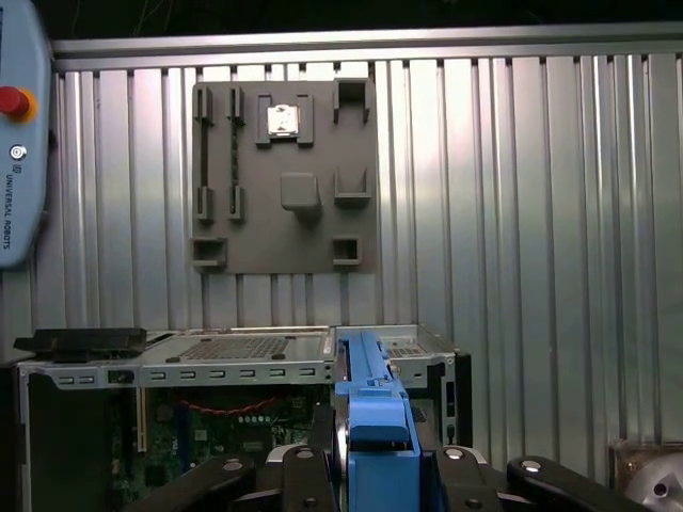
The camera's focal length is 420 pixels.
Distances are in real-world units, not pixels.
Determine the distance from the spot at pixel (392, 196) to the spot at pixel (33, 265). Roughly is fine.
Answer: Best guess: 17 inches.
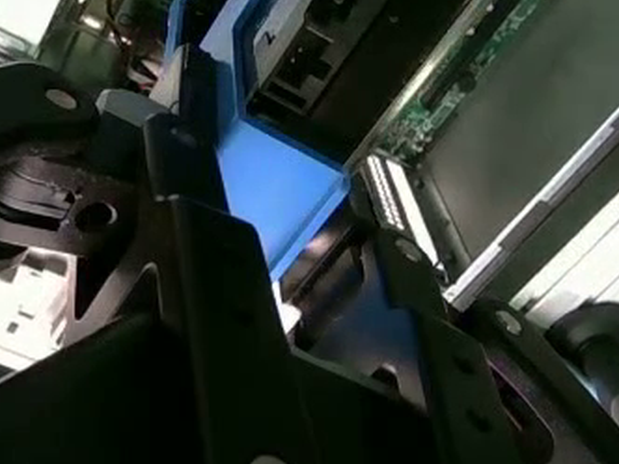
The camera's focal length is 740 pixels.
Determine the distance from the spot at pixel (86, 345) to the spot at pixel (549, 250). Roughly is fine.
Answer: Best guess: 13 inches.
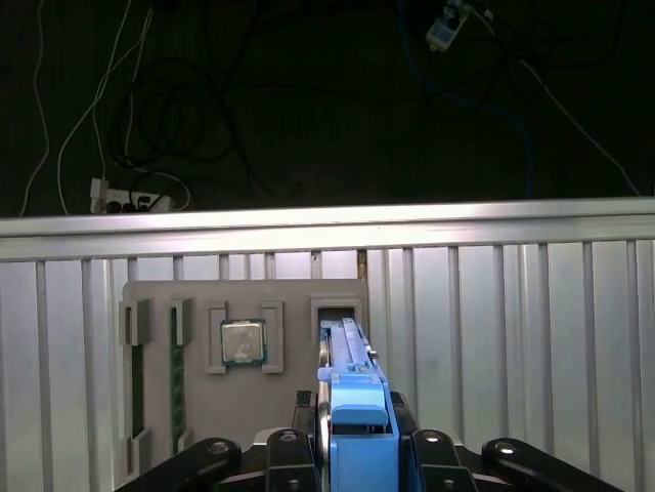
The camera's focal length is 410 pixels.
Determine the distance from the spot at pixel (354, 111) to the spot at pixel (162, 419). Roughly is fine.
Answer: Best guess: 41 inches.
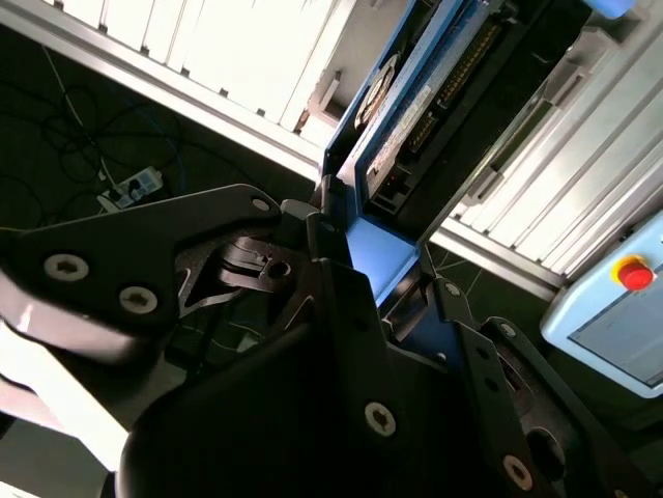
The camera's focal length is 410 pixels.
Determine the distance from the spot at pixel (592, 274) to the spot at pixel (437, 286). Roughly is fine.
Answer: Best guess: 16 inches.
